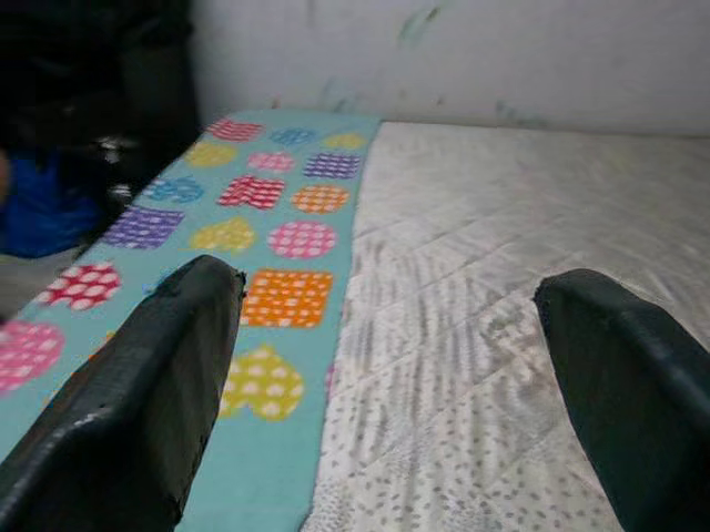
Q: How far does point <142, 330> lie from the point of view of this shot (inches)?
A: 3
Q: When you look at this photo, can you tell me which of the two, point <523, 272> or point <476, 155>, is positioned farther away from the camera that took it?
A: point <476, 155>
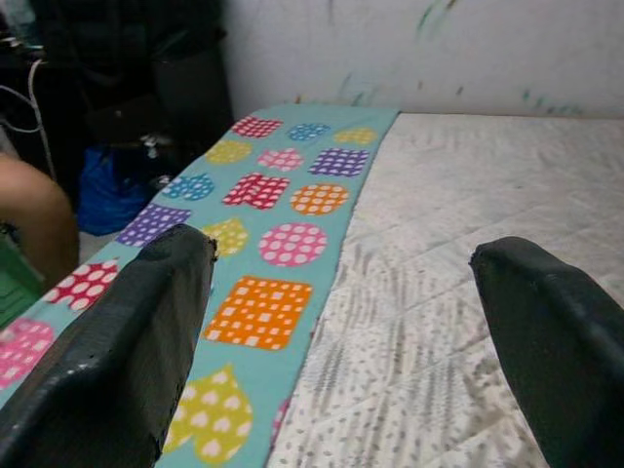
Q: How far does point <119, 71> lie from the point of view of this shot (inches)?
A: 42
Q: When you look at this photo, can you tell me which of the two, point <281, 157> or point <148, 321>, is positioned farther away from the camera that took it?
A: point <281, 157>
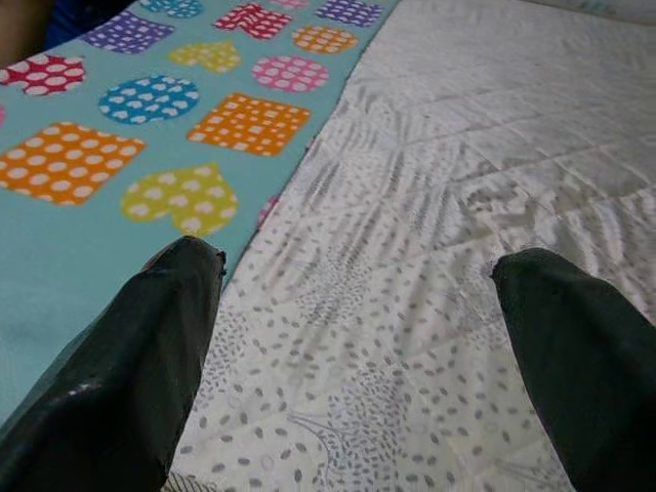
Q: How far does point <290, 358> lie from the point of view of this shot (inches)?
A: 14
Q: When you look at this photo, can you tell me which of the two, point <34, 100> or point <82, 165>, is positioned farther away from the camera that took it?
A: point <34, 100>
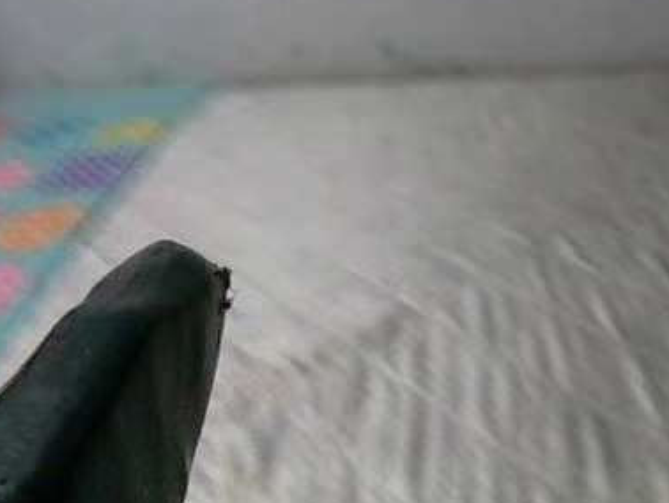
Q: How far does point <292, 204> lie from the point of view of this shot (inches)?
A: 41
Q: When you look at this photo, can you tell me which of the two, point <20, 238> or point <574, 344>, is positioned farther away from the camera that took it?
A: point <20, 238>
